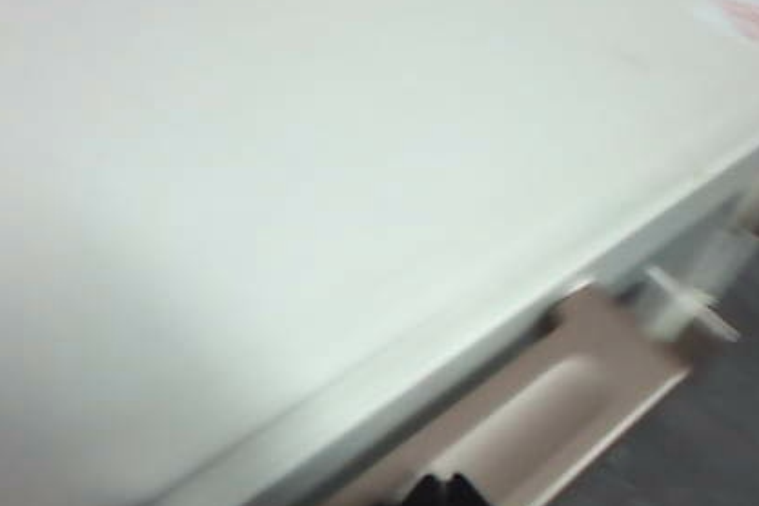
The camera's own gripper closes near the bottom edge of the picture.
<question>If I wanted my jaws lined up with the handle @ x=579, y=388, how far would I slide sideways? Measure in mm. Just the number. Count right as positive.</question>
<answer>22</answer>
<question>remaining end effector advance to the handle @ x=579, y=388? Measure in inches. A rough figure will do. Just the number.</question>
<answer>1</answer>
